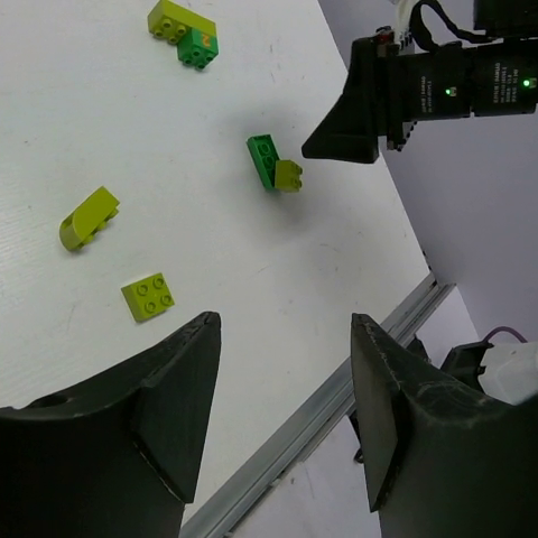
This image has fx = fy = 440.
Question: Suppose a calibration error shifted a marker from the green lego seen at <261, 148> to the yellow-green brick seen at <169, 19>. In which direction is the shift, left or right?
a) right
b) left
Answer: b

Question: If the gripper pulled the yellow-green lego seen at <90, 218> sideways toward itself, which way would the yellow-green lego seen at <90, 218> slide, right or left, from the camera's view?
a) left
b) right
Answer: b

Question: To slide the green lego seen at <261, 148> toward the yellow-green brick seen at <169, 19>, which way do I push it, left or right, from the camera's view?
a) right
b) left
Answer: b

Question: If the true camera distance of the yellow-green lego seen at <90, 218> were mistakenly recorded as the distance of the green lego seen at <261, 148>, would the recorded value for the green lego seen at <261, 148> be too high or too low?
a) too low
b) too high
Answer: a

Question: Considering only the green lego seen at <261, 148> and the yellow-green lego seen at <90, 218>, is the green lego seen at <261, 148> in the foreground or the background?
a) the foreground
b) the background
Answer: b

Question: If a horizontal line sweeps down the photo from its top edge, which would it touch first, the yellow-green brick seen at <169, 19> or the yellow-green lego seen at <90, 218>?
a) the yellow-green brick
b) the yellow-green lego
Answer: a

